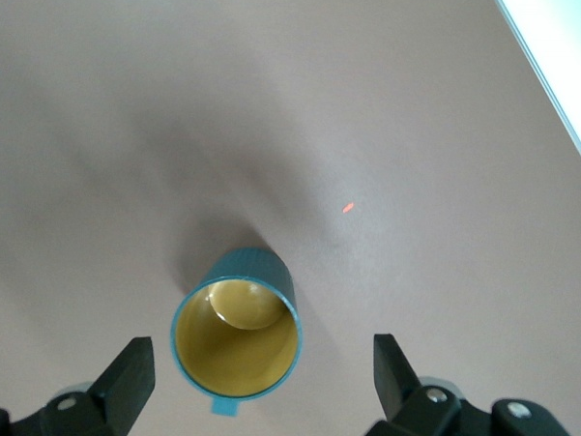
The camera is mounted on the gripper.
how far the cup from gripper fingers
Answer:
16.5 centimeters
